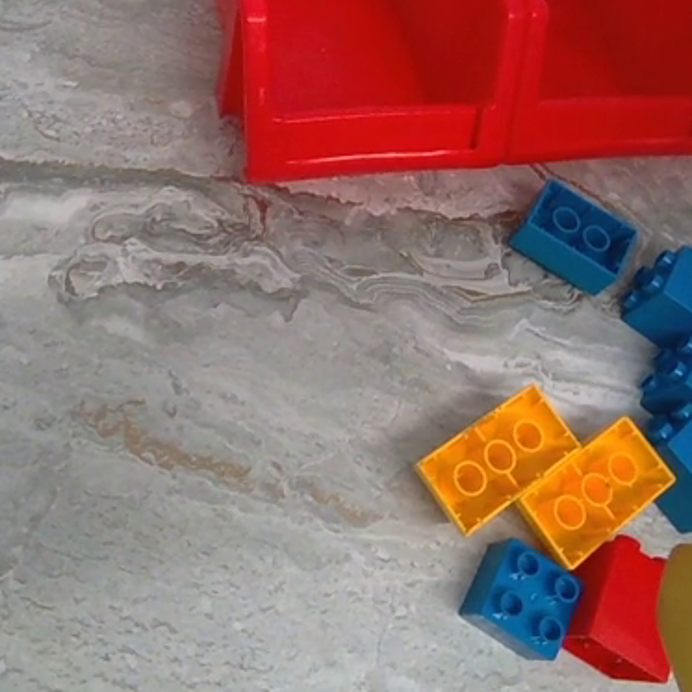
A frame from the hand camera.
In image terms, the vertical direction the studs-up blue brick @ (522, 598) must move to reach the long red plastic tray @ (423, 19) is up.
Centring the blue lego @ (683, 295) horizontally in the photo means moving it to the left.
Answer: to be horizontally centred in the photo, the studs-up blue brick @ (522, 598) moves left.
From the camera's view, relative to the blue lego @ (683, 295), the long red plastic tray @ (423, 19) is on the left.
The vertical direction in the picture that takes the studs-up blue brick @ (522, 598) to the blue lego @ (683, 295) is up.
